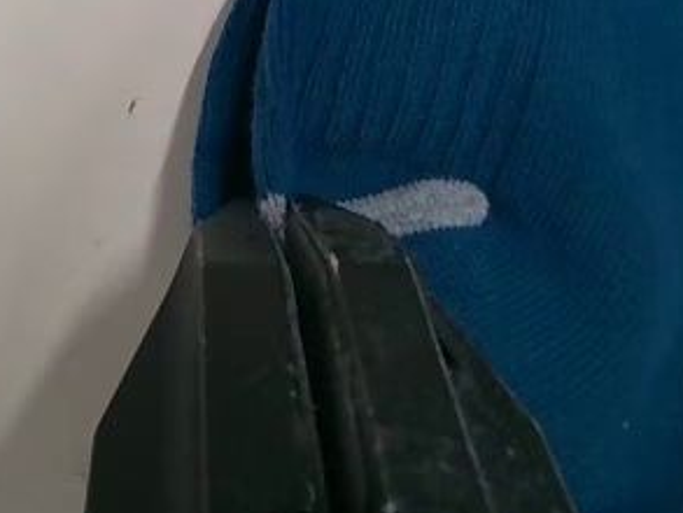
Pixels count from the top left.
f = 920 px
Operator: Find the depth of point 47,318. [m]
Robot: About 0.103 m
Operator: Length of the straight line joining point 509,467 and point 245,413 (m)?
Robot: About 0.018 m
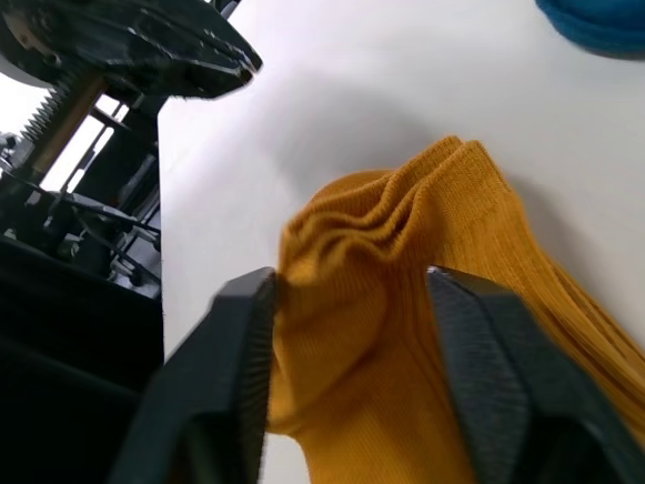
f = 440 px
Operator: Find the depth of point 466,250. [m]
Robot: About 0.115 m
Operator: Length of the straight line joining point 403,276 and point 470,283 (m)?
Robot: About 0.033 m
